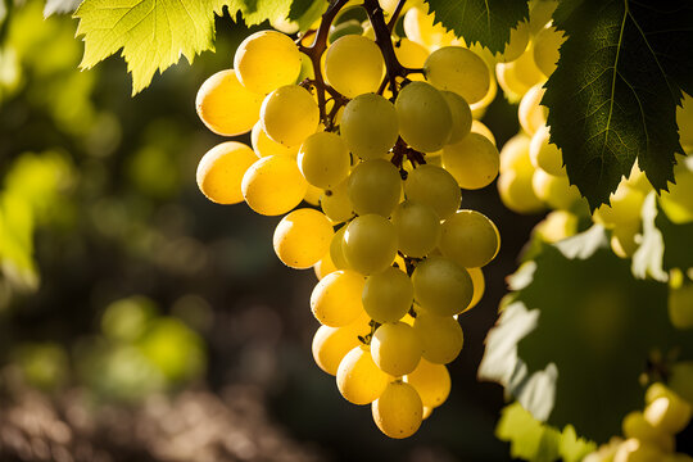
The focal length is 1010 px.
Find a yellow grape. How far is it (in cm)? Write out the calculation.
Pixel: (424, 117)
Endpoints: (412, 82), (434, 150)
Apparent span = sqrt((434 - 412)^2 + (150 - 82)^2) = 71 px
True span ≈ 2.0 cm
Depth = focal length * true span / apparent span = 1010 * 2.0 / 71 = 28.5 cm
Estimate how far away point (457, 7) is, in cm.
29.3
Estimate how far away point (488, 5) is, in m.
0.292
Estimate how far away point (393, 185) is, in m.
0.288
